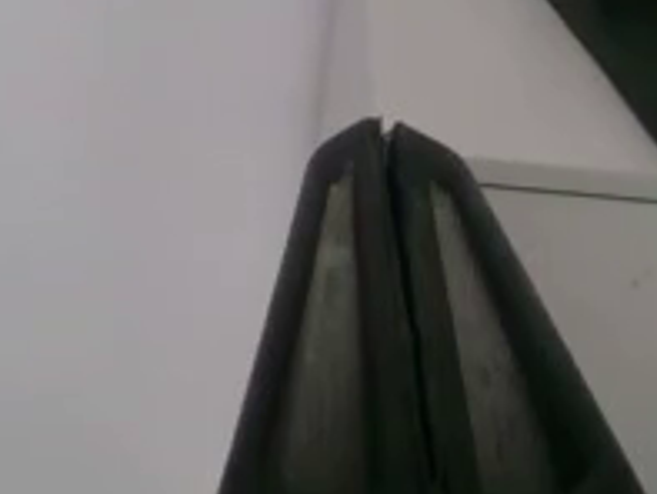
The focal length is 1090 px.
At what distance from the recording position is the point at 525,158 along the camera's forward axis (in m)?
0.29

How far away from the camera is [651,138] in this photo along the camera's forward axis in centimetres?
30.9

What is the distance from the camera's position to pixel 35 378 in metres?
0.71

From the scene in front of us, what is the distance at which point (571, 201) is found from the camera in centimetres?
30.1

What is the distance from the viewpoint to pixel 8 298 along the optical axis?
66.3 centimetres

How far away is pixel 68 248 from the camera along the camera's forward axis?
2.097 feet

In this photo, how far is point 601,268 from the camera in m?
0.32

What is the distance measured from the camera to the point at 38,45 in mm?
555

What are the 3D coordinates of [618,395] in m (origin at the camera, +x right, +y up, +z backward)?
(0.094, -0.048, -0.357)

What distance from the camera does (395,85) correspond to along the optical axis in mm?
312
